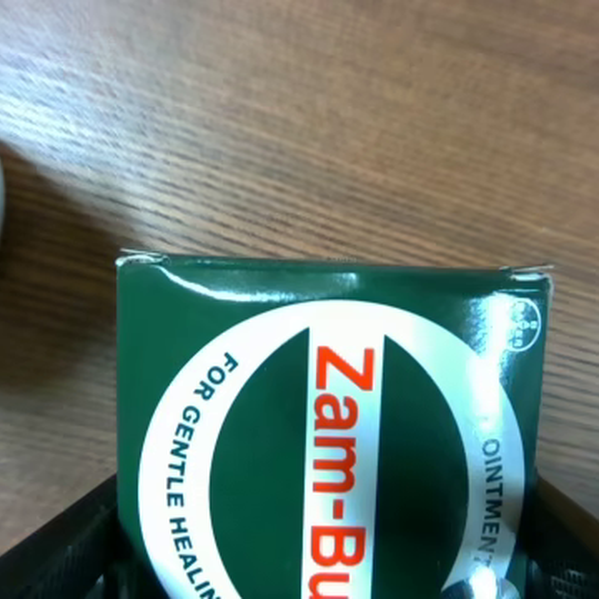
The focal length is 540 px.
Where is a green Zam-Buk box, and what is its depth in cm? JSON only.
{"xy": [331, 381], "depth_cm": 7.3}
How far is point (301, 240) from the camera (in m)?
0.143
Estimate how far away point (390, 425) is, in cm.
7.4
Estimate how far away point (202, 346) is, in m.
0.072
